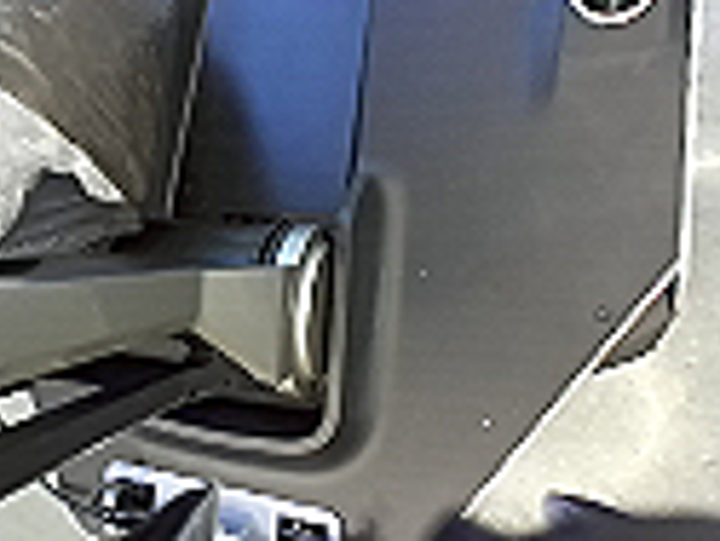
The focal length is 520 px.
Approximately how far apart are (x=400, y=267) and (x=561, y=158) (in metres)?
0.134

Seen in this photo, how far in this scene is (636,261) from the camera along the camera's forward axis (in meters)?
0.362

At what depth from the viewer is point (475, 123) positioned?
15.17 inches

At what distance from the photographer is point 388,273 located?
381 mm

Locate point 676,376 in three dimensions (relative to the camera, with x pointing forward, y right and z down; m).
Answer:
(0.638, 0.363, 0.123)

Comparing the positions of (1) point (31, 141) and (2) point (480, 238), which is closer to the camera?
(1) point (31, 141)

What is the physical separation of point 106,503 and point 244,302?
30.3 cm

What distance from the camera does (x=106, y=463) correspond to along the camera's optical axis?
1.489 feet

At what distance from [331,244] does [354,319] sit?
0.193ft

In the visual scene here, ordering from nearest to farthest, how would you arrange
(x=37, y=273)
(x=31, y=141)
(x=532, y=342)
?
(x=37, y=273) → (x=31, y=141) → (x=532, y=342)

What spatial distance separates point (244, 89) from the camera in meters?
0.426

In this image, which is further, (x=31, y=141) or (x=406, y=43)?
(x=406, y=43)

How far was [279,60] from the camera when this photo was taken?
1.406 ft

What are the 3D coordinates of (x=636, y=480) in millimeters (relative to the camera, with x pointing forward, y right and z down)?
(646, 323, 248)

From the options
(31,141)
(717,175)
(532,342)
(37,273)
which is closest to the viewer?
(37,273)

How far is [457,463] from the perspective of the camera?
0.370m

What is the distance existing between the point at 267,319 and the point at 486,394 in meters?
0.171

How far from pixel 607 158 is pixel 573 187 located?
0.028 m

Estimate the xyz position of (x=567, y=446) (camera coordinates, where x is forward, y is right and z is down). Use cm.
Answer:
(66.3, 25.1, 21.5)

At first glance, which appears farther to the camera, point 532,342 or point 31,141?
point 532,342

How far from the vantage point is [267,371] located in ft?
0.997

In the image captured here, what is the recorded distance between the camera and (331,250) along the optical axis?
348 mm

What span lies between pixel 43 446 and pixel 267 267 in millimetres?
146
